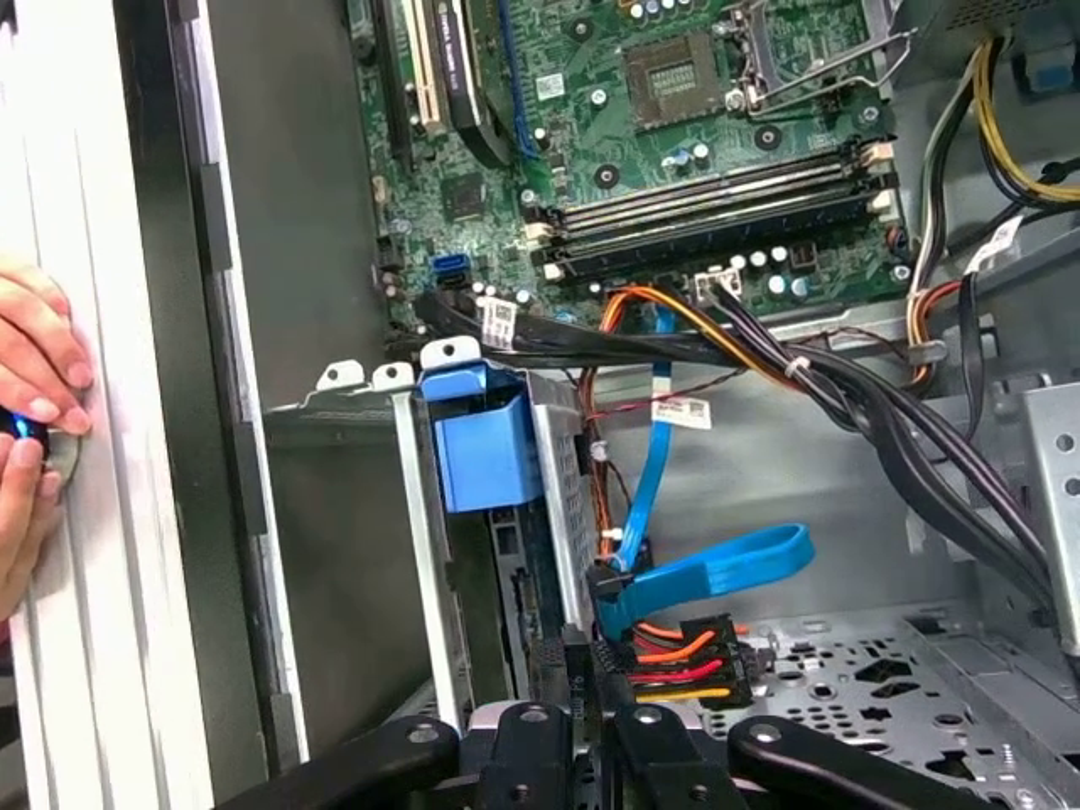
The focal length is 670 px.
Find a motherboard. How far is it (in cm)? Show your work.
Location: (567, 151)
Endpoints: (370, 167), (891, 156)
Size in the image = √((891 - 370)² + (167 - 156)²) = 521 px
Physical size ≈ 24.7 cm
Distance from the camera = focal length × physical size / size in the image = 670 × 24.7 / 521 = 31.8 cm
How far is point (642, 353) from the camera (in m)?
0.26
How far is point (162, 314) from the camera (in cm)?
18.8
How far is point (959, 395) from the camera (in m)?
0.24
